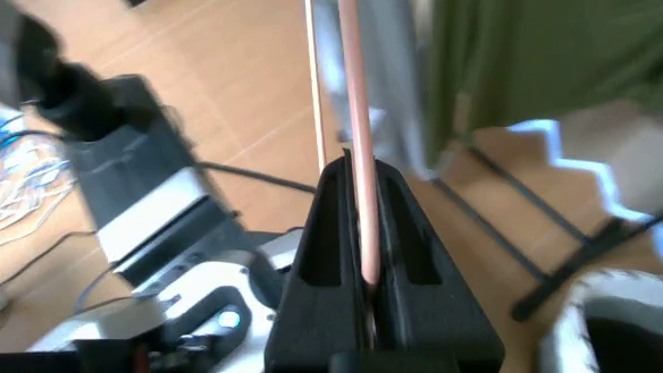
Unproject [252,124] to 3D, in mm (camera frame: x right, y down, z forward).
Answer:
(-293, -231, 1366)

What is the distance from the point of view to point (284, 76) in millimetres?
1410

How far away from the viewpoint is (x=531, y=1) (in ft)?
1.704

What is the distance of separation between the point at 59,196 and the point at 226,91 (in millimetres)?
736

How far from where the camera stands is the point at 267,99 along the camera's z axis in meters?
1.394

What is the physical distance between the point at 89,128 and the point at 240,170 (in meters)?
0.827

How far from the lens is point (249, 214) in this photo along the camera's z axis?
48.65 inches

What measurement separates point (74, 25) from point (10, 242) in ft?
3.643

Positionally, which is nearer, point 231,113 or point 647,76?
point 647,76

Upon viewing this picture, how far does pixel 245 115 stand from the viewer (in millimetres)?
1389

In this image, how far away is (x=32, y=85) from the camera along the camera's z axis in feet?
1.274

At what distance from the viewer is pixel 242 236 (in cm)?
44.7

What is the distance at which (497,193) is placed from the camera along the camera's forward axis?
1.058 m

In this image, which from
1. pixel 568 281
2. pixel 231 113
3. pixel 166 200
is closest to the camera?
pixel 166 200

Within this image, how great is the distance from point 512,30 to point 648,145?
0.525 metres

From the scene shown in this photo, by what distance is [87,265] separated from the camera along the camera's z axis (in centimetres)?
124.4

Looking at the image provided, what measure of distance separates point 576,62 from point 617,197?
22.56 inches

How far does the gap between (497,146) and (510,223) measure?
0.234m

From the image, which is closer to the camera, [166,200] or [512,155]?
[166,200]

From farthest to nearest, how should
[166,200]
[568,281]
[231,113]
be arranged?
[231,113]
[568,281]
[166,200]

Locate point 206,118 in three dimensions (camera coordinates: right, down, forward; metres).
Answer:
(-0.486, -0.264, 1.424)

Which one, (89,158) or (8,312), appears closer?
(89,158)

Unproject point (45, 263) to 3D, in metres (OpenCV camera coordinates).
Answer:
(-1.002, 0.271, 1.282)
